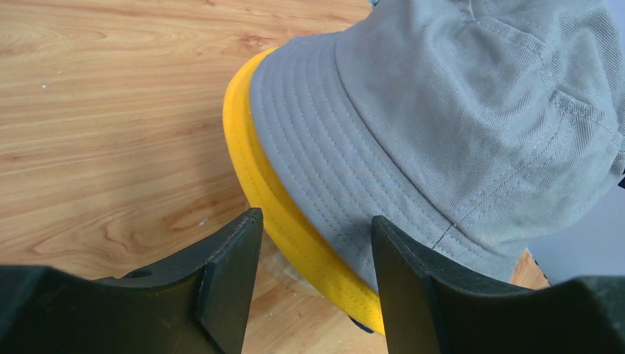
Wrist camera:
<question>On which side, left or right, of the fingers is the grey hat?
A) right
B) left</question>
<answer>A) right</answer>
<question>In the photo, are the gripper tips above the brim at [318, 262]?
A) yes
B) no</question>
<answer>A) yes</answer>
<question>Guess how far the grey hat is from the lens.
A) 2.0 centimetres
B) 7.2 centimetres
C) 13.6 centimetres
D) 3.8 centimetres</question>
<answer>C) 13.6 centimetres</answer>
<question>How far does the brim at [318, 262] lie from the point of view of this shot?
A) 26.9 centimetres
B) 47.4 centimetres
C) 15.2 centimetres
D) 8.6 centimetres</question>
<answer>C) 15.2 centimetres</answer>
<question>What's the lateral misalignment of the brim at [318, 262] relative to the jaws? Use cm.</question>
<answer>0.1 centimetres to the right</answer>
